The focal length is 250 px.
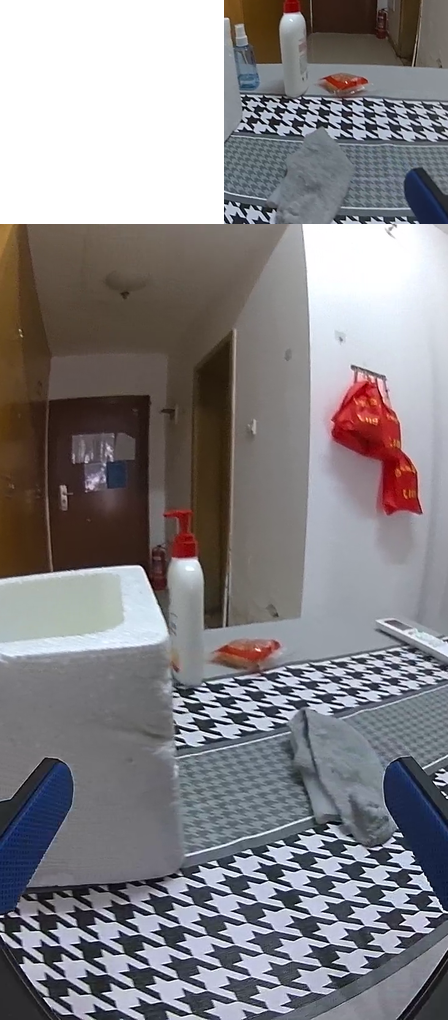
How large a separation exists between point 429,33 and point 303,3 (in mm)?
2000

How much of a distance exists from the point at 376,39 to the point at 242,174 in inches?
140.81

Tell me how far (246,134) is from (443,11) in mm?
1550

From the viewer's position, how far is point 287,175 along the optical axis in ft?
0.847

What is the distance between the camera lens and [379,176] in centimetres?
27.9

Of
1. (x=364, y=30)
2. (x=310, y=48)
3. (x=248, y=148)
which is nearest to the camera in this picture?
(x=248, y=148)

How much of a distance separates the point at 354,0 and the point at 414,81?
351.1 centimetres

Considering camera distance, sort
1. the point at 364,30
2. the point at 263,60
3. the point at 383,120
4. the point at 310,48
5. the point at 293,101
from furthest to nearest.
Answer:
the point at 364,30 → the point at 310,48 → the point at 263,60 → the point at 293,101 → the point at 383,120

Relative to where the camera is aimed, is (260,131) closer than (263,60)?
Yes

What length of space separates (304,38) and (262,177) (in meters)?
0.244

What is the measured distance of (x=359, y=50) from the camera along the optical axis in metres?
3.101

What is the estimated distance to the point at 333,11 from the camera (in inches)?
145.64

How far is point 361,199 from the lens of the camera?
0.251 m

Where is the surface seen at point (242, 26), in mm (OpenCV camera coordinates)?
(-171, -158, 413)

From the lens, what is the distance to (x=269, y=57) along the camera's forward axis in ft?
6.306

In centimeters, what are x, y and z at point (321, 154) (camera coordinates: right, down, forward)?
(-1.5, 4.6, 26.7)

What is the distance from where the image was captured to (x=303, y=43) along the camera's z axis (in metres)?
0.405

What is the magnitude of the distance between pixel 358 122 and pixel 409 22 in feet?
8.609

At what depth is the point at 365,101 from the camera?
428 mm

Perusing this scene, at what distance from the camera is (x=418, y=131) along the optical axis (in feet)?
1.171

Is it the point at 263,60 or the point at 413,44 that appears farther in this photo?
the point at 413,44

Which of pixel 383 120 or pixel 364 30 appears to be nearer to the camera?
pixel 383 120

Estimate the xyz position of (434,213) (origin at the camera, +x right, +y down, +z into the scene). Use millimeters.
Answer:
(39, 39, 84)
